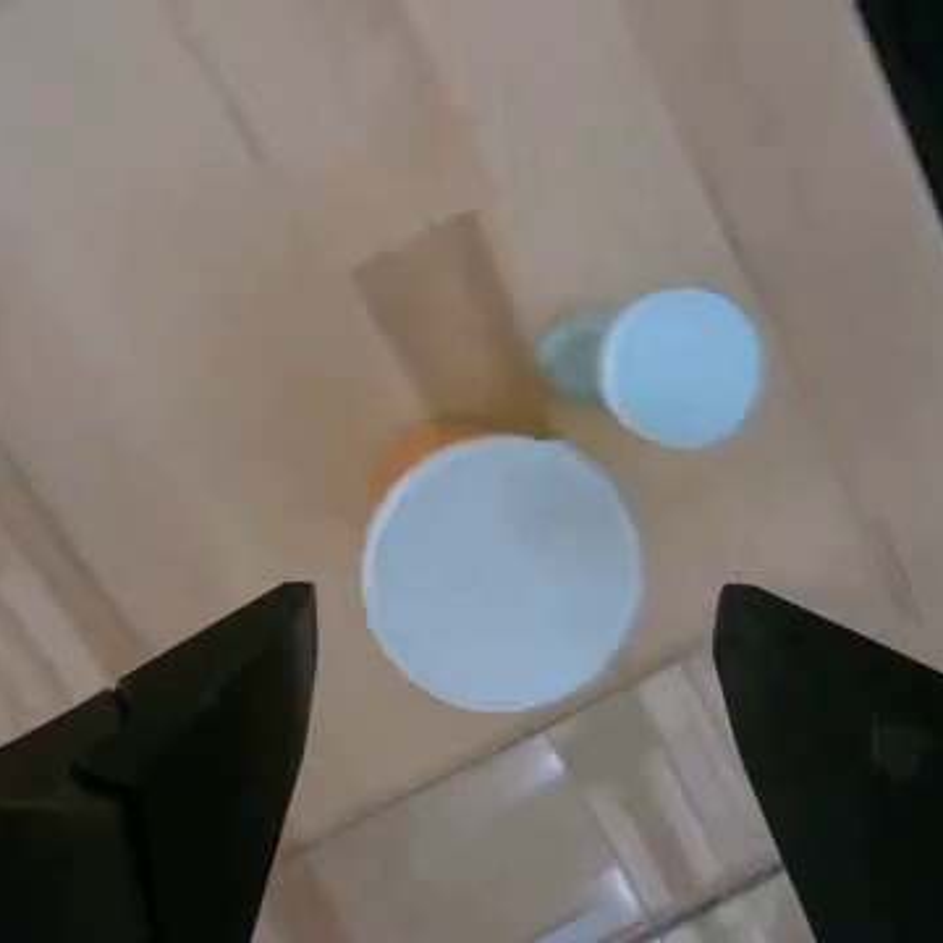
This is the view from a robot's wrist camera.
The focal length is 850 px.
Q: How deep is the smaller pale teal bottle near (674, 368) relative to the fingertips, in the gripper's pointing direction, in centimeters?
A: About 4.1 centimeters.
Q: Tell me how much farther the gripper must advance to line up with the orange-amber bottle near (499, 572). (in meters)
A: 0.025 meters.
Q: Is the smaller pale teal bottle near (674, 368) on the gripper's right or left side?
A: Going by the photo, right.
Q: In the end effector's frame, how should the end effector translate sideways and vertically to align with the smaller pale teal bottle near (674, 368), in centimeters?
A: Shift 2.6 centimeters right and 2.5 centimeters up.
